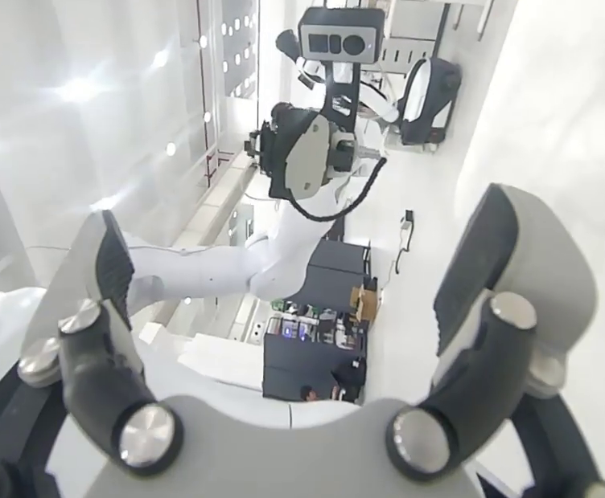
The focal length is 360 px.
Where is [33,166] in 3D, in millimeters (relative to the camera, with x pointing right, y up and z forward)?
(-3291, 1028, 4104)

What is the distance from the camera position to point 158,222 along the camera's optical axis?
6.508 meters

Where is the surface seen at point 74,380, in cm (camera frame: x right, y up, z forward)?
(-4.3, -2.4, 7.2)

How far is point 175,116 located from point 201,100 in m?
0.975

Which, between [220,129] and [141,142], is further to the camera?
[220,129]

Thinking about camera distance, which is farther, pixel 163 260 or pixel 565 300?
pixel 163 260

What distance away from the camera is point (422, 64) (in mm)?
2831

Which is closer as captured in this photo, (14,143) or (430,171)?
(430,171)

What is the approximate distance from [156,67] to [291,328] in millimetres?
4795

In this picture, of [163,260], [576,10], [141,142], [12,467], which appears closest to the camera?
[12,467]

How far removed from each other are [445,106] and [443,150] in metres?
0.366

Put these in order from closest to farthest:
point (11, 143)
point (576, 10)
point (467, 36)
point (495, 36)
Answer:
point (576, 10), point (495, 36), point (467, 36), point (11, 143)

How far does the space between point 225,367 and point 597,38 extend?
594.4 cm

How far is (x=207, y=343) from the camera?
5.802 meters

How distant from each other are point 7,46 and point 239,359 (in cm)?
508.0

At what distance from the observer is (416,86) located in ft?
9.605

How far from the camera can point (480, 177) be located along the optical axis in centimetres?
52.3

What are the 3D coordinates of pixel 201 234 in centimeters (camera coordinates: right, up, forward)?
(-205.9, 36.6, 723.8)

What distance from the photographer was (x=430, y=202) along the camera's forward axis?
126.99 inches

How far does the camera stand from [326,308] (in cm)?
562.9

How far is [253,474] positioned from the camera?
0.060 m

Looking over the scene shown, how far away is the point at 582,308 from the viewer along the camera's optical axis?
0.077 meters

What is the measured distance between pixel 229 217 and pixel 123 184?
236.5 centimetres
